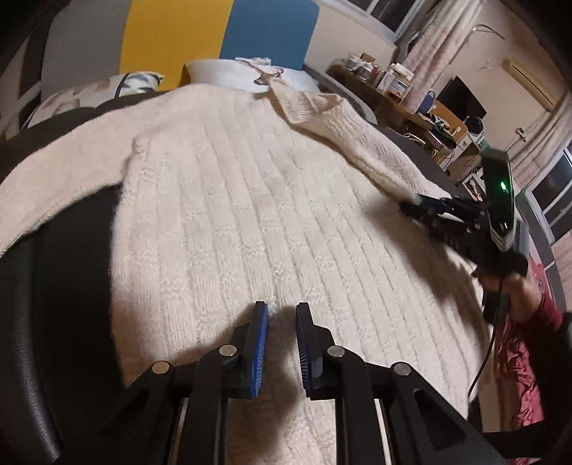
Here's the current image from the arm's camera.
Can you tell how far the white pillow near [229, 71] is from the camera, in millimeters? 503 mm
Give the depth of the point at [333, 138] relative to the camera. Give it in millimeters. 214 mm
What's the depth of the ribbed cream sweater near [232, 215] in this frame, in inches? 5.5 in
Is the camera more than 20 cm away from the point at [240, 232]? No
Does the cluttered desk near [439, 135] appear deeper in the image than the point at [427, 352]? Yes
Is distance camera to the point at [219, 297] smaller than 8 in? Yes
